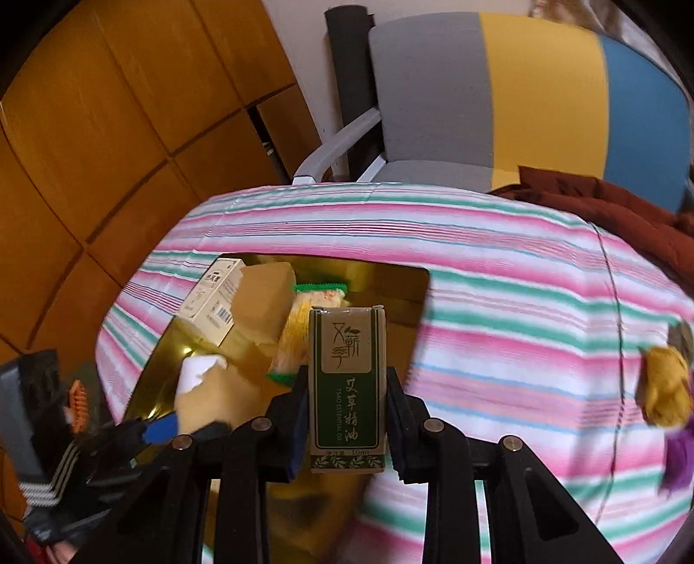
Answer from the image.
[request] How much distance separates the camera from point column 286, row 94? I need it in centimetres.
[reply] It's about 91.7cm away.
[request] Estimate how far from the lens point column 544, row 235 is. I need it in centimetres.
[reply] Depth: 24.4cm.
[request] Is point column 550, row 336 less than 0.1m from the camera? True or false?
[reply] False
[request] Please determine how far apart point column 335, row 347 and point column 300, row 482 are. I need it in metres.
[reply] Roughly 0.155m.
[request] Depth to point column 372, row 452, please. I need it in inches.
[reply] Estimated at 3.7in.
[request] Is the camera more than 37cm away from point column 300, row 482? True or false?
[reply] False
